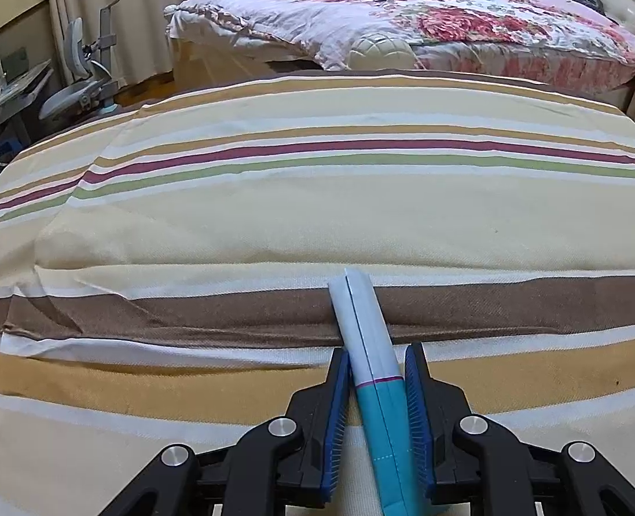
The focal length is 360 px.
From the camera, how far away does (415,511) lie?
0.085 m

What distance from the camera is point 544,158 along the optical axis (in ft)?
0.676

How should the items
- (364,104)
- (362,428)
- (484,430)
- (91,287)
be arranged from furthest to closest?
1. (364,104)
2. (91,287)
3. (362,428)
4. (484,430)

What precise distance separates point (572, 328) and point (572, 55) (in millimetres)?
975

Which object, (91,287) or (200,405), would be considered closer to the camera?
(200,405)

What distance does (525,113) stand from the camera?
0.252 m

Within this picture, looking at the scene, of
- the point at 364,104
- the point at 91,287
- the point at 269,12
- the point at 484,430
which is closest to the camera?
the point at 484,430

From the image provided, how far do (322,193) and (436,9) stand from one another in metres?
0.671

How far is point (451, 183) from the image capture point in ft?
0.625

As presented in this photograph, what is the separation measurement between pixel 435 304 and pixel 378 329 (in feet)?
0.107

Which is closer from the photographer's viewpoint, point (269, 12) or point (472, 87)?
point (472, 87)

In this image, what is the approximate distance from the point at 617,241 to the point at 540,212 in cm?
5.3

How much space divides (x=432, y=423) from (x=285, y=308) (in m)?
0.081

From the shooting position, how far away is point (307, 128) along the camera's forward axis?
243 millimetres

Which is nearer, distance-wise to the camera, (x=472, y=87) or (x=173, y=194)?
(x=173, y=194)

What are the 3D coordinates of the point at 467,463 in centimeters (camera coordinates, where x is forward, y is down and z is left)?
(6.4, 4.6, -3.2)

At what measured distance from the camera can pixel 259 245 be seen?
17.0 cm

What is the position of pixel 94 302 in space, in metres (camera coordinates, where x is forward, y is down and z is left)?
(0.156, 0.021, 0.116)

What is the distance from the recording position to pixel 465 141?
222 mm

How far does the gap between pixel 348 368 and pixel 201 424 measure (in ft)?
0.193

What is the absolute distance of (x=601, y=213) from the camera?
0.545 feet

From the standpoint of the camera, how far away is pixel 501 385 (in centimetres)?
11.3

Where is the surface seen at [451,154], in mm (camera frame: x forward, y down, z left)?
(210, -67, -84)
